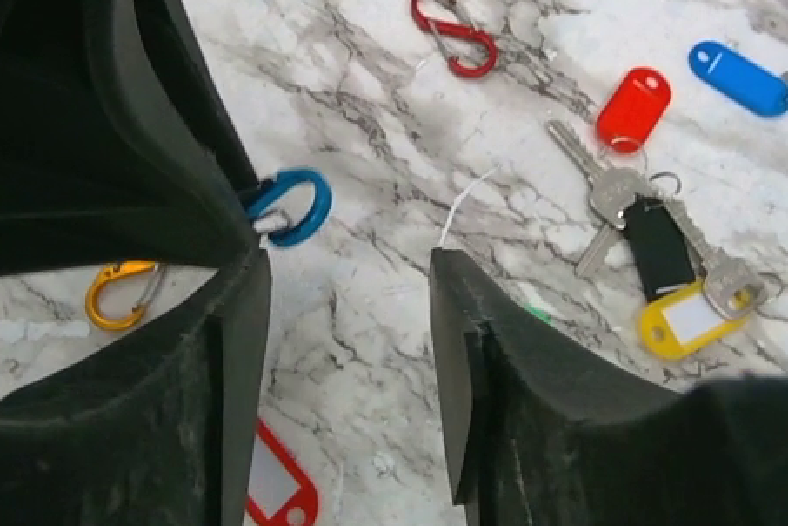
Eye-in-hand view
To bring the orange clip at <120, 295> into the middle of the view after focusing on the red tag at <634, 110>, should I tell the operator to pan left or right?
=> left
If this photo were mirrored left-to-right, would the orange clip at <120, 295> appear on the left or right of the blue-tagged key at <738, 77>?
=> right
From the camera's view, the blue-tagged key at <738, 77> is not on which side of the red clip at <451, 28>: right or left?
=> left
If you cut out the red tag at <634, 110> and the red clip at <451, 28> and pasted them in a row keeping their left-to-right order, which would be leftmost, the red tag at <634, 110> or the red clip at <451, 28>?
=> the red clip
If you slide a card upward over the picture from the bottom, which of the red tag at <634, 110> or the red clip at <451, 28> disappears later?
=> the red clip
